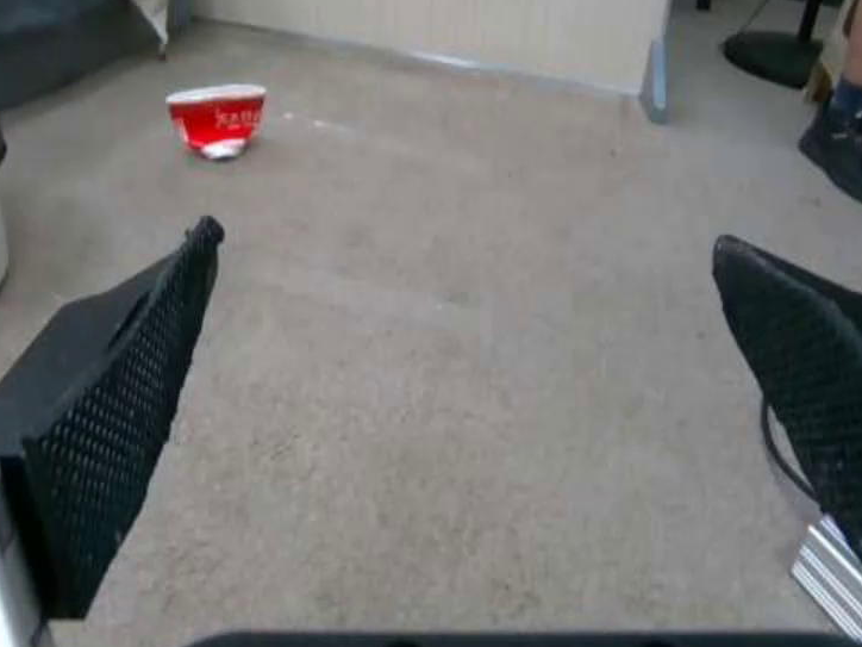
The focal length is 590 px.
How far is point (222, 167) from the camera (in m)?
0.949
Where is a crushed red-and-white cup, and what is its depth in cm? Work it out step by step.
Pixel: (214, 118)
Edges: (173, 122), (260, 122)
Size in pixels = 260 - 173 = 87 px
True size ≈ 13.7 cm
Distance = focal length * true size / size in pixels = 590 * 13.7 / 87 = 92.9 cm
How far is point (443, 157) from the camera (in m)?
1.032
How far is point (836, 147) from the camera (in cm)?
110.2
